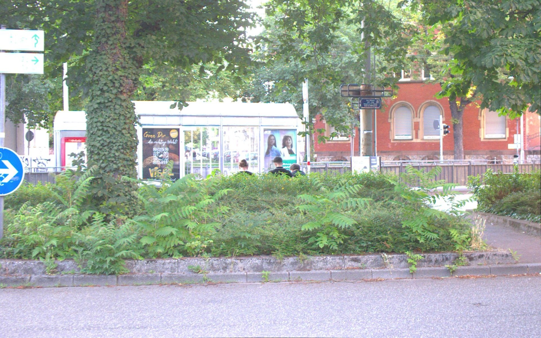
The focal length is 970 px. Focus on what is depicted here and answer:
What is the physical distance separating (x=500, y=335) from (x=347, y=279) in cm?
377

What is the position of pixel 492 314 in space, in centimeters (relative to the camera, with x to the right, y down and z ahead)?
(206, 137, 890)

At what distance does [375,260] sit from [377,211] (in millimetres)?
1185

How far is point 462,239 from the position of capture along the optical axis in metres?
12.1

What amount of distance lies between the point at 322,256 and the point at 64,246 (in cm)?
314

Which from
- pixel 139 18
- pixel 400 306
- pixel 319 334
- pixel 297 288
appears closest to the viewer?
pixel 319 334

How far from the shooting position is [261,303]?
9.78 m

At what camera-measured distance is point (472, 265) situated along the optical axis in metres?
12.0

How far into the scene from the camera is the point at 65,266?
11455mm

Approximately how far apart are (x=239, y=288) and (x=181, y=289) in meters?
0.67

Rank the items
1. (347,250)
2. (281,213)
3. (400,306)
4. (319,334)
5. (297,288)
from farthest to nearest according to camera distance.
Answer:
(281,213), (347,250), (297,288), (400,306), (319,334)

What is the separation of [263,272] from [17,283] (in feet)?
9.50

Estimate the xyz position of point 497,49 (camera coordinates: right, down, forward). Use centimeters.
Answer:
(390, -198, 1650)

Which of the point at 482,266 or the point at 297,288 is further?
the point at 482,266

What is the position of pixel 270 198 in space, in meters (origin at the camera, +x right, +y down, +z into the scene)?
(0.03, 0.49, 14.54)

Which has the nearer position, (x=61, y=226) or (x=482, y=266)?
(x=482, y=266)

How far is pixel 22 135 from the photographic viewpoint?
66788 millimetres

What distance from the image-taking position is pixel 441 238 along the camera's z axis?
474 inches

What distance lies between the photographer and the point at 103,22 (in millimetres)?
13715

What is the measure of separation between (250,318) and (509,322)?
7.57 feet

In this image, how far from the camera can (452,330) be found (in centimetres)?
814

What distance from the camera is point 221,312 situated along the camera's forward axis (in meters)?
9.27
